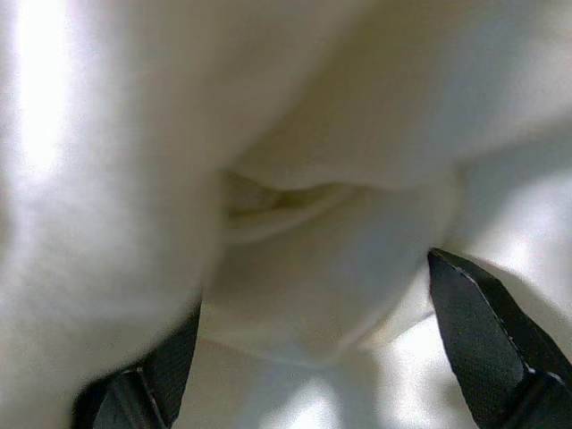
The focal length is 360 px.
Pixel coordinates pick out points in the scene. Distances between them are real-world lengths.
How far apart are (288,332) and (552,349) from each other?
0.064 m

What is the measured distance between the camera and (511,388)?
0.232 feet

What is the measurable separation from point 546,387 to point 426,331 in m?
0.042

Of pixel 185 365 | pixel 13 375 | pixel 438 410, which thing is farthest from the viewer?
pixel 438 410

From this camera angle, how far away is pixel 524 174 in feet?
0.321

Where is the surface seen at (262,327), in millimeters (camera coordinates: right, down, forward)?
(-7, 35, 106)

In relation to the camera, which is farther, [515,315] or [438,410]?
[438,410]

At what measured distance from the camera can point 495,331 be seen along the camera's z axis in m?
0.076

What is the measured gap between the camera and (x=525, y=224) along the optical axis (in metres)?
0.103

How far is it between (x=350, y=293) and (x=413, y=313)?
2.1 centimetres

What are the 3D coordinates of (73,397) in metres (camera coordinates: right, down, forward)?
(-0.036, 0.033, 0.062)

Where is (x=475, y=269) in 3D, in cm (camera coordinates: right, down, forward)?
(4.8, 1.6, 9.2)

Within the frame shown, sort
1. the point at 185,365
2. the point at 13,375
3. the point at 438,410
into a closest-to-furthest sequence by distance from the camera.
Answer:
the point at 13,375
the point at 185,365
the point at 438,410

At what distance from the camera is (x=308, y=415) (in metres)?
0.117

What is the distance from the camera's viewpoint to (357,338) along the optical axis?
112mm

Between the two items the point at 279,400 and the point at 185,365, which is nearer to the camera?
the point at 185,365

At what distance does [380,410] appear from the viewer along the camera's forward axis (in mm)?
115

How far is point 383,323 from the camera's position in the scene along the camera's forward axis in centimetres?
11.1

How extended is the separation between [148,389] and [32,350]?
2.1 centimetres

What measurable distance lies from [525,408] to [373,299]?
0.046 m

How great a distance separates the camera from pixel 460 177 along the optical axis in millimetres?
100

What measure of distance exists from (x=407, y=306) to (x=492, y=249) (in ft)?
0.096

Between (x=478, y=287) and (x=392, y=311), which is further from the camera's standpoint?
(x=392, y=311)
